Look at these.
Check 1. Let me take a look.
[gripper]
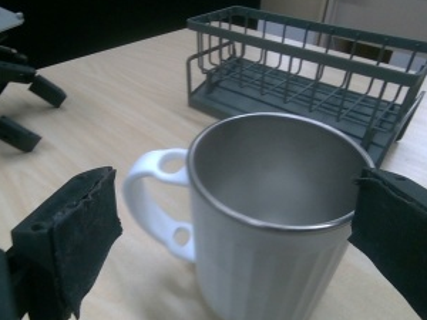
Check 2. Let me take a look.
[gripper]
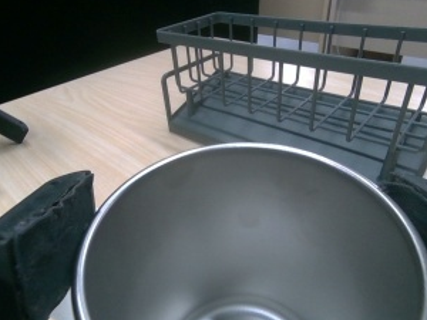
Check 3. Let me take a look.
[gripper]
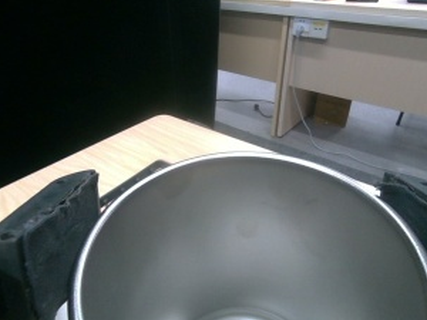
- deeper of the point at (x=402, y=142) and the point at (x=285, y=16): the point at (x=402, y=142)
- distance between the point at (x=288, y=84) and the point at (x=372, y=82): 417 mm
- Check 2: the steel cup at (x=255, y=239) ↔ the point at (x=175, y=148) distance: 212 mm
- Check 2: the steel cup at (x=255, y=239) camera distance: 105 mm
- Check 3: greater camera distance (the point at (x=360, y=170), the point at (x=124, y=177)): the point at (x=360, y=170)
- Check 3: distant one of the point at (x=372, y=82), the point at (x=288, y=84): the point at (x=288, y=84)
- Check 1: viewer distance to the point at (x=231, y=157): 187 mm
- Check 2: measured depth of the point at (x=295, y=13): 1700 mm
